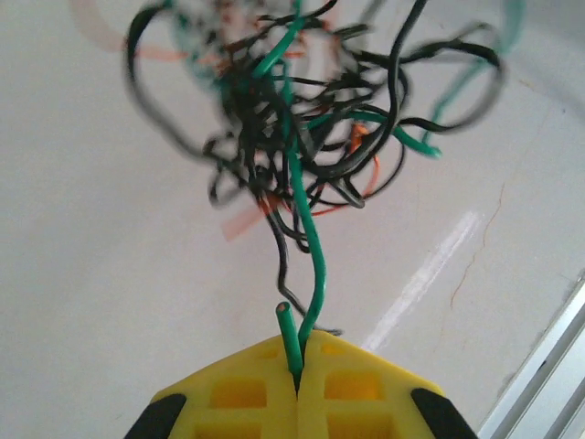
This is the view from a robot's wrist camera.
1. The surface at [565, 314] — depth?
248 millimeters
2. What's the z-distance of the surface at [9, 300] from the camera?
210 millimeters
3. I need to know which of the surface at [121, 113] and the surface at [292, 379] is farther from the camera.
The surface at [121, 113]
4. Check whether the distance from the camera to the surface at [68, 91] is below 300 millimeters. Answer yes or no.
Yes
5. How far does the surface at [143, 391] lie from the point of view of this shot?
213 millimeters
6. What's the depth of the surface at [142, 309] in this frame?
217 millimeters
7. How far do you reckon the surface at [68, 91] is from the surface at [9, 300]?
132 millimeters
